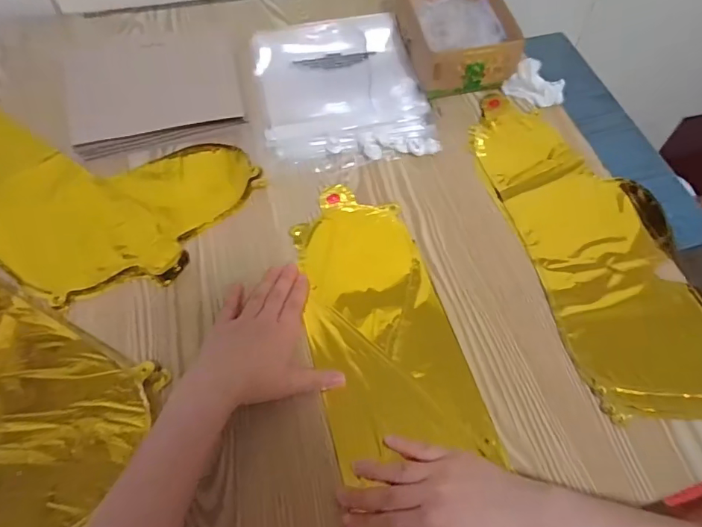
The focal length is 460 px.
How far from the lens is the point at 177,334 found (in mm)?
462

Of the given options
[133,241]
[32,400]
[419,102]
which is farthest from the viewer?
[419,102]

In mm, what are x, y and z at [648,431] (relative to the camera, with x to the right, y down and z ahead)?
(268, 151, 393)

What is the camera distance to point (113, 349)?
45.7 centimetres

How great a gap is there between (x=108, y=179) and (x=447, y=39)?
18.46 inches

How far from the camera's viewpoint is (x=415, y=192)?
1.754 feet

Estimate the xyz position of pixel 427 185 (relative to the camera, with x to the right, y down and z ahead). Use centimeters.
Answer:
(9.2, -9.2, 54.2)

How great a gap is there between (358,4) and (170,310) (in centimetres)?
53.2

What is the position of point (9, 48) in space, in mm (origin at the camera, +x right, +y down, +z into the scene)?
(-469, -298, 694)

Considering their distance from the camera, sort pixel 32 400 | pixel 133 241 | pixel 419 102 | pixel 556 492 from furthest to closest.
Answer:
pixel 419 102
pixel 133 241
pixel 32 400
pixel 556 492

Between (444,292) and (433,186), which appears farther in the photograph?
(433,186)

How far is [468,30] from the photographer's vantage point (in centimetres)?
62.9

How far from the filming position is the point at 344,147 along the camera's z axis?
57.0 centimetres

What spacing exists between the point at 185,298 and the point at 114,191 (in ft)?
0.545

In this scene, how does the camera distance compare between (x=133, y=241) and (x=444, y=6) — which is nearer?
(x=133, y=241)

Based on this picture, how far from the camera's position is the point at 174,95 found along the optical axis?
0.605 metres

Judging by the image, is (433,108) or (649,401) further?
(433,108)

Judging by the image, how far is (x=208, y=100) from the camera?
601 mm

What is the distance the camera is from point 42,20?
74.2 cm

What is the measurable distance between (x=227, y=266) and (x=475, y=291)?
0.259 metres

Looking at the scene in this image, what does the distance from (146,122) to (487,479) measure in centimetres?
54.4

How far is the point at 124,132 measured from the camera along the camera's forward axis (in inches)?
23.16

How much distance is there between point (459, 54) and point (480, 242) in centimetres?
24.0
